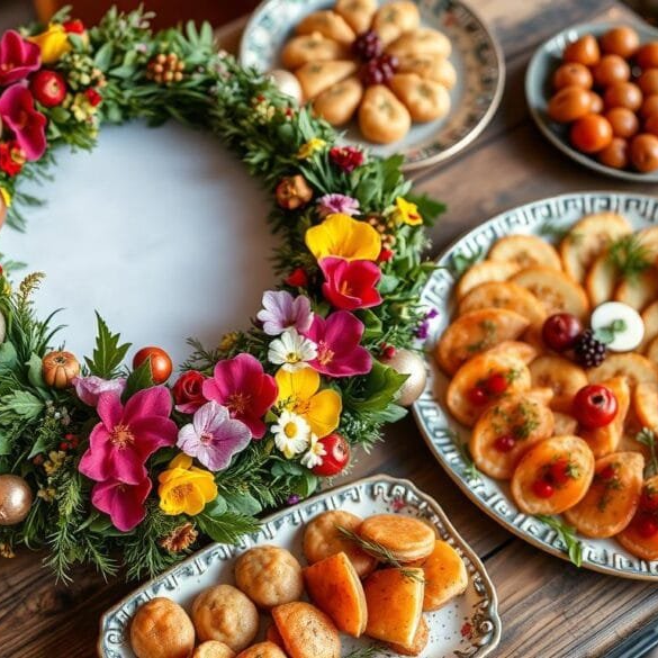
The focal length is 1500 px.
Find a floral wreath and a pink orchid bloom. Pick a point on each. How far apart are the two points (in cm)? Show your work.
Floral wreath: pixel (107, 412), depth ≈ 91.0 cm
Pink orchid bloom: pixel (128, 435), depth ≈ 91.3 cm
Offset across the image ≈ 2.0 cm
Depth offset = 91.3 - 91.0 = 0.3 cm
Total distance = √(offset across the image² + depth offset²) = √(2.0² + 0.3²) = 2.0 cm
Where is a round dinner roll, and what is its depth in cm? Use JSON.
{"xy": [269, 576], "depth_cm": 95.2}
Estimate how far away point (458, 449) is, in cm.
102.6
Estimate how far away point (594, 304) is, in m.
1.082
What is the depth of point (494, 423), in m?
1.018
